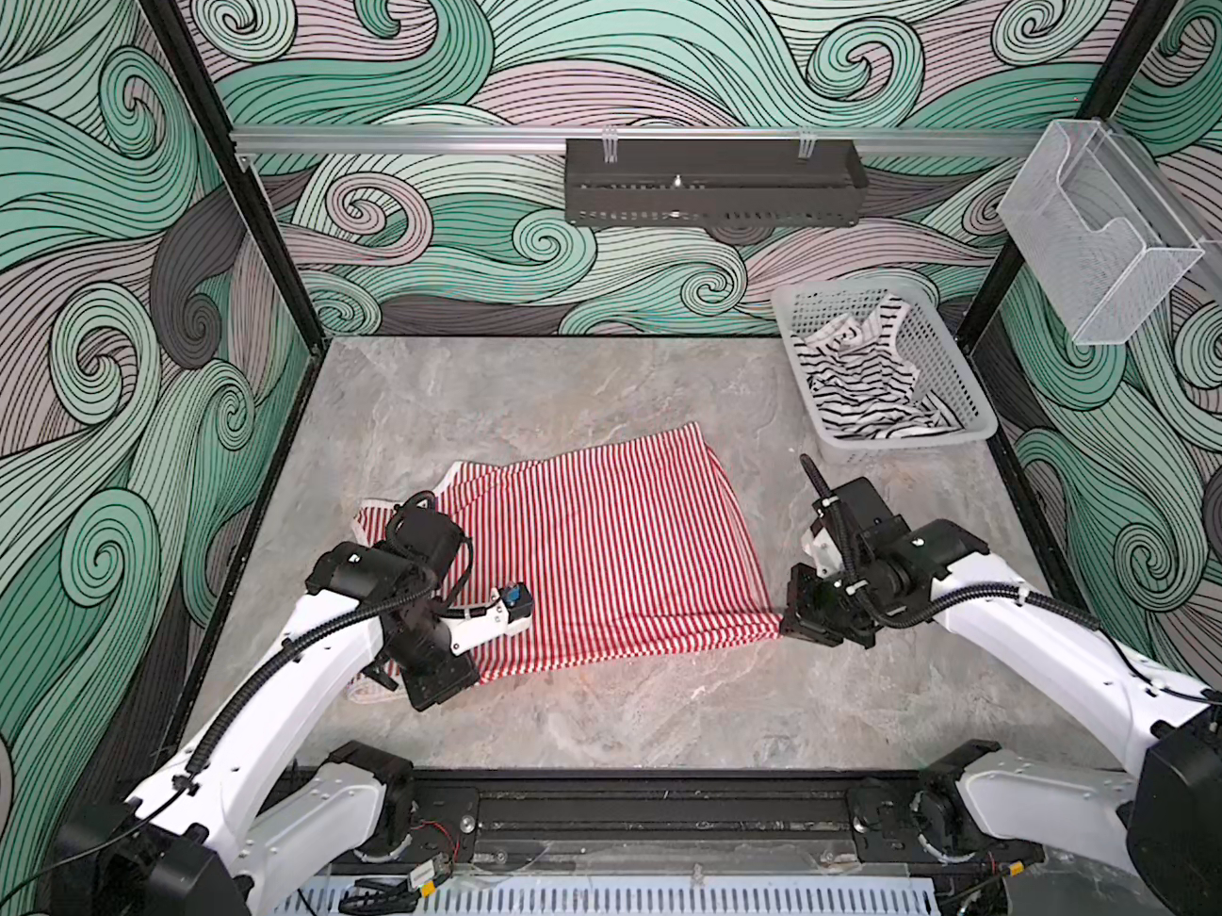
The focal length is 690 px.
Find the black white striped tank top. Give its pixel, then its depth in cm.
(863, 384), 113.3 cm
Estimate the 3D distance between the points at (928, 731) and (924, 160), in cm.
77.7
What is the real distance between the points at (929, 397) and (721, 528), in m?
0.411
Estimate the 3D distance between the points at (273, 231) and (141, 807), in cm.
87.8
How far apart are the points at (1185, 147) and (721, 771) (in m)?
0.913
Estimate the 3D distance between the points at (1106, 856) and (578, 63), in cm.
95.8
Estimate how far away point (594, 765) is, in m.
0.798
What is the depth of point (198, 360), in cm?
93.9
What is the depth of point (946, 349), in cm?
109.1
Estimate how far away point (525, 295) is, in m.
1.210
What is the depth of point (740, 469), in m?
1.059
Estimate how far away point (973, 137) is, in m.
0.969
